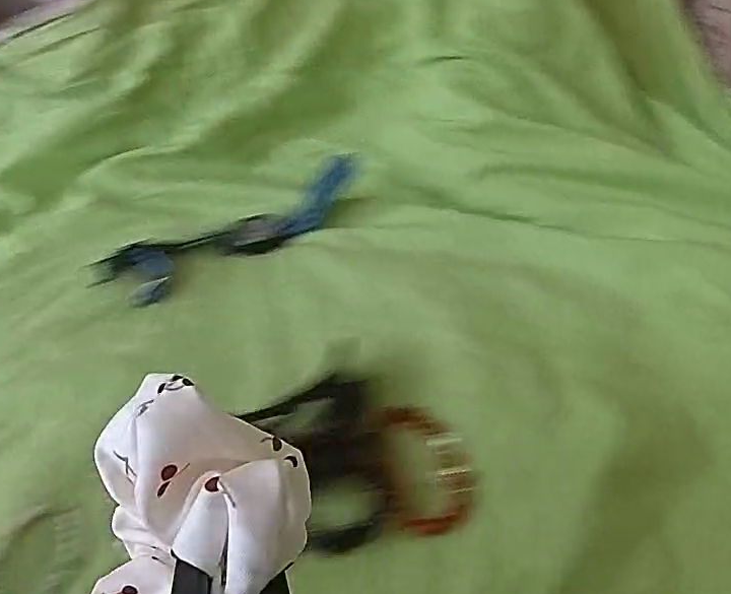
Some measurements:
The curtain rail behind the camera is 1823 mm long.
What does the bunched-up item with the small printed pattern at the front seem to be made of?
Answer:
Soft fabric
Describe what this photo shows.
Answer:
A bunched-up white item with a small dark red print is in the foreground, above a wrinkled green sheet. Behind it are a blurry black object and a reddish-orange ring-shaped item, and farther back lies a blurry blue and black item that looks like a watch.
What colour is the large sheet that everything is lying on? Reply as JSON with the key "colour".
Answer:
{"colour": "green"}
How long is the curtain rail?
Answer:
1823 mm
how far apart the blue-strapped watch at (231, 233) and the white scrunchie at (201, 476)
Measure in centimeters. Roughly is fine.
Answer:
37
How far back from the lens is the white scrunchie at (201, 476) in centimeters? Roughly is fine.
Answer:
11
